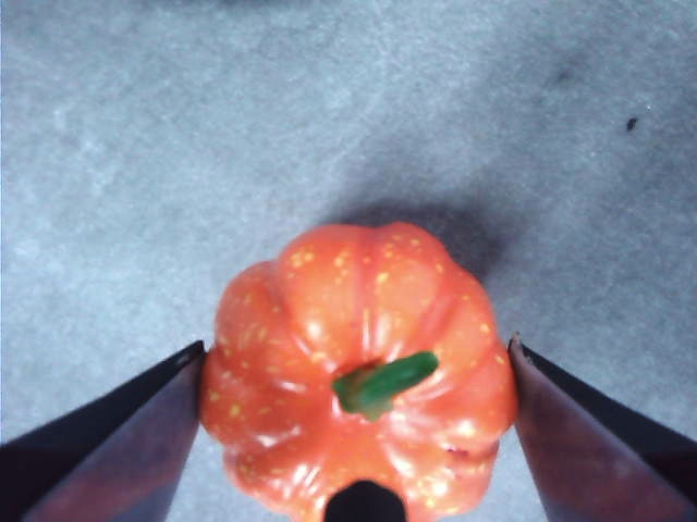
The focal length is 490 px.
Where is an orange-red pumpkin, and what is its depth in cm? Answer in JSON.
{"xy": [361, 412], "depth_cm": 9.3}
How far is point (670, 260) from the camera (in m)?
0.15
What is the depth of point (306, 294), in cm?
10.0
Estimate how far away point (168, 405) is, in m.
0.09
